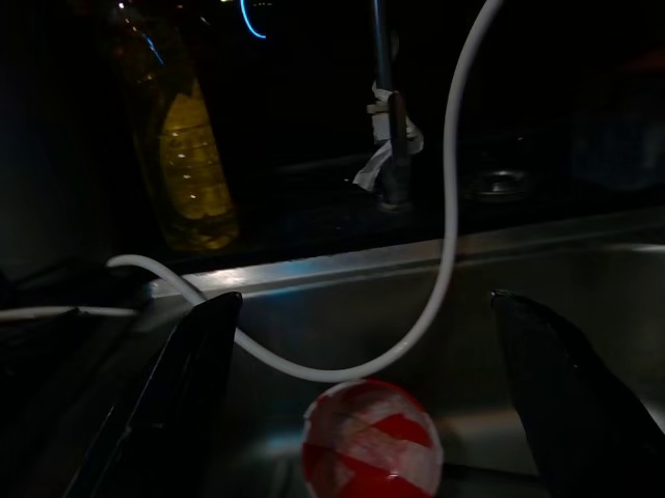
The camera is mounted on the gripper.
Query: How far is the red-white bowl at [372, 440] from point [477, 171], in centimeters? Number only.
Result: 29.2
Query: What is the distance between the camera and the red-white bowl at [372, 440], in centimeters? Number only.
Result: 41.2
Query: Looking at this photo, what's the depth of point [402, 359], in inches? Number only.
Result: 15.7
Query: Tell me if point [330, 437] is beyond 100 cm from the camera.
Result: no
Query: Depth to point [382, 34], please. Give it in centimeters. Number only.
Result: 35.3
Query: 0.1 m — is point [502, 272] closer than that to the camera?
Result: no
